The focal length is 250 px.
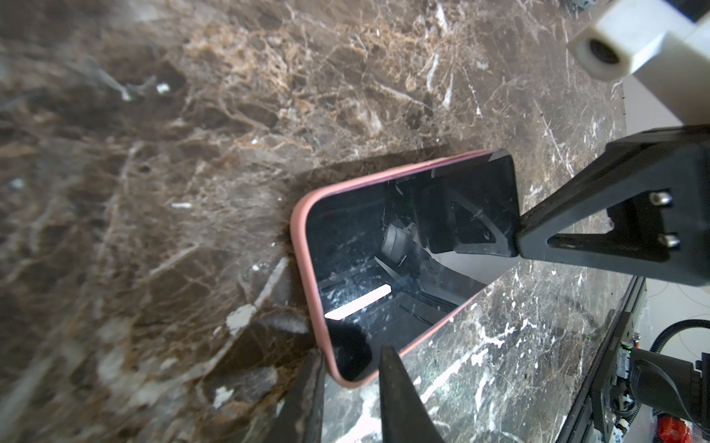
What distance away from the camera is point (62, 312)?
61 millimetres

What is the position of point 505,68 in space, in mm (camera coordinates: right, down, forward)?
(120, -111, 193)

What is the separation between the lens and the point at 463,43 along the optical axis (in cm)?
16.1

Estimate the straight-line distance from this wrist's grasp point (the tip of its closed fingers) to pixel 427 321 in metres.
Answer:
0.04

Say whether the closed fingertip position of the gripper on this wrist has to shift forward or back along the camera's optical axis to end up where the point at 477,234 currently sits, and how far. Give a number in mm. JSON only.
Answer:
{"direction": "forward", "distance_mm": 46}

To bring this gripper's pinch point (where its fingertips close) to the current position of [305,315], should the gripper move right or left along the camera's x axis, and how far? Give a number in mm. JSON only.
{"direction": "left", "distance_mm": 17}

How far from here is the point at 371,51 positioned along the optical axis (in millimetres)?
118

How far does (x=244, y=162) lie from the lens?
85 mm

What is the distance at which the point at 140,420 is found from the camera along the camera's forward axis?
69 mm

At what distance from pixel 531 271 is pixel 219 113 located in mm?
248

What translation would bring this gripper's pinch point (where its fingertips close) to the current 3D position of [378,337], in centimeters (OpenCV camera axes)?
(1.2, -0.7, 0.7)

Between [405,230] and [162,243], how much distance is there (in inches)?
3.46

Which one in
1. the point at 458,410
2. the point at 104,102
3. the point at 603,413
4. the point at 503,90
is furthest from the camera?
the point at 603,413

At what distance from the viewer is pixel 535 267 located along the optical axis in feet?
0.71

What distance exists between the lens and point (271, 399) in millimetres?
89

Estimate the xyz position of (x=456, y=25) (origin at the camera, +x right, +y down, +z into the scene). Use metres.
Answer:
(0.067, -0.117, 0.158)

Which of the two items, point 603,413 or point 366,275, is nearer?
point 366,275

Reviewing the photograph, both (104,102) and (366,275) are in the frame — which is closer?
(104,102)

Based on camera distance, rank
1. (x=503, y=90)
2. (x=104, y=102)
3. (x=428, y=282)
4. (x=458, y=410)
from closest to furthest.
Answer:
(x=104, y=102) < (x=428, y=282) < (x=458, y=410) < (x=503, y=90)

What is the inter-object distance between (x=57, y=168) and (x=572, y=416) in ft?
1.34

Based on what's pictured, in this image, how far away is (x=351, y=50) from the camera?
0.11 metres

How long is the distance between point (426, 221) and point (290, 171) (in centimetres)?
6.6

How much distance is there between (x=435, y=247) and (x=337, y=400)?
0.251ft

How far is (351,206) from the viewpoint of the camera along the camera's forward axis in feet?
0.31

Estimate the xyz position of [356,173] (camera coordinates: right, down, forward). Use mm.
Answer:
(2, -20, 112)

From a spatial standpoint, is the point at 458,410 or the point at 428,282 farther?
the point at 458,410

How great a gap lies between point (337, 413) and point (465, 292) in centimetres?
8.3
